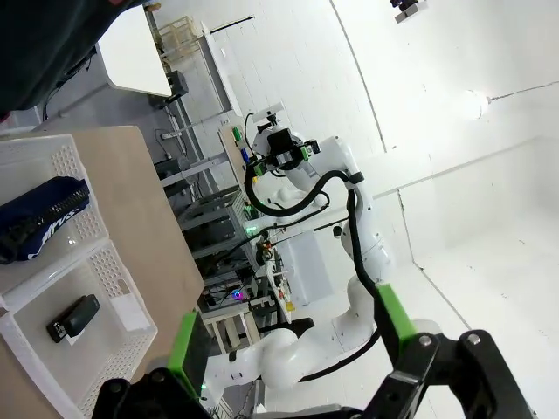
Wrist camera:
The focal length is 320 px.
For the spot at pixel column 488, row 288 versus the pouch located at column 38, row 219, closer to the camera is the pouch located at column 38, row 219.
Seen from the camera, the spot at pixel column 108, row 338 lies at a depth of 56 cm.
The z-distance from the camera to the spot at pixel column 134, row 264 is 70 cm.
Seen from the camera, the spot at pixel column 237, row 80 lies at a depth of 340 cm.
